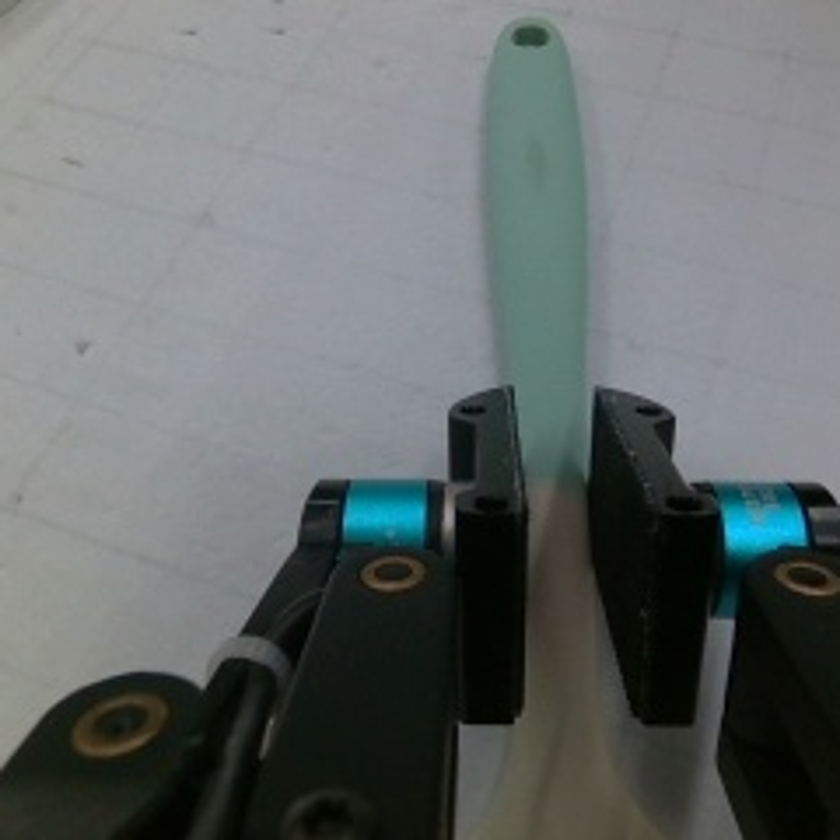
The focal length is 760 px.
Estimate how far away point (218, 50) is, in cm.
16.2
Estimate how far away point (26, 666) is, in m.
0.10
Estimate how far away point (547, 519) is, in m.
0.10
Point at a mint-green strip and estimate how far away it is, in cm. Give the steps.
Position in the image: (533, 138)
Edge pixels: (491, 250), (586, 250)
Span in pixels = 586 - 491 = 95 px
True span: about 1.6 cm
Distance from the camera = focal length * true span / span in pixels = 760 * 1.6 / 95 = 12.8 cm
